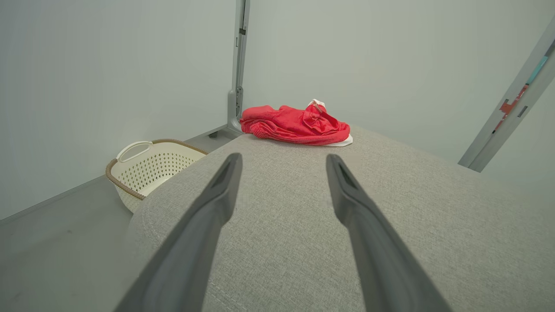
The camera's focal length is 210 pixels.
Please report how much more distance separates the camera from the basket at (147, 166) than from the garment at (297, 124). Measure in cm. Reply in plain English.
Roughly 30.2 centimetres farther from the camera.
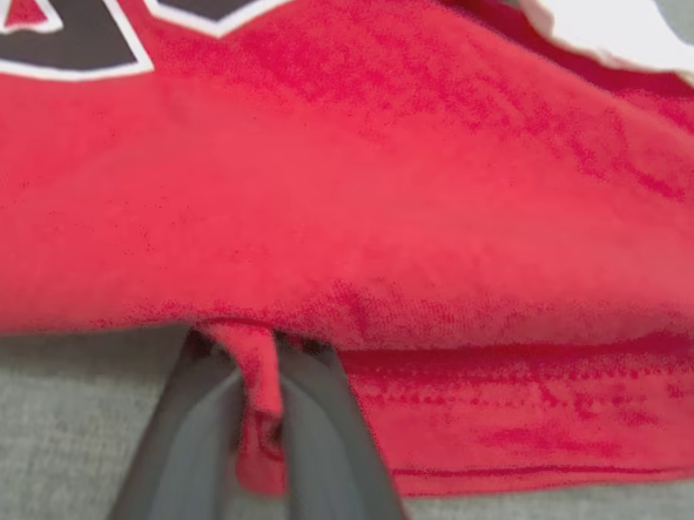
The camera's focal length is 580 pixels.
Please report how much more distance separates the camera from point (234, 60) than from point (11, 224). Measure in cm. Reply in plain English.
Roughly 3.0 centimetres farther from the camera.
